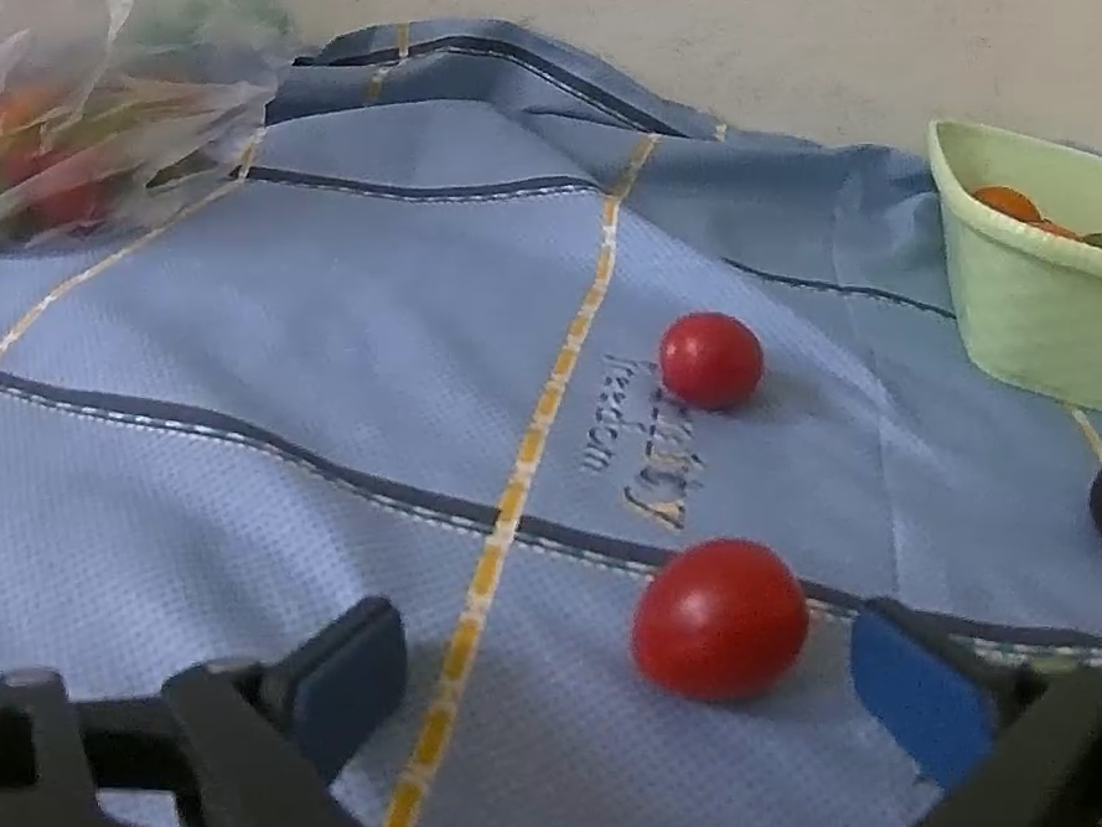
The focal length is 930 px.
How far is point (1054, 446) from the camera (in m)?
0.25
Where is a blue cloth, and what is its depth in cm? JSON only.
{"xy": [123, 417], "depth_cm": 19.8}
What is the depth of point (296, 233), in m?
0.29
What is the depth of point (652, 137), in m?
0.39
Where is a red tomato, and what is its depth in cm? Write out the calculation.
Location: (720, 619)
Edge pixels: (634, 615), (810, 626)
Size in pixels = √((810 − 634)² + (626 − 615)²) = 176 px
Actual size ≈ 3.0 cm
Depth = focal length × actual size / size in pixels = 930 × 3.0 / 176 = 15.9 cm
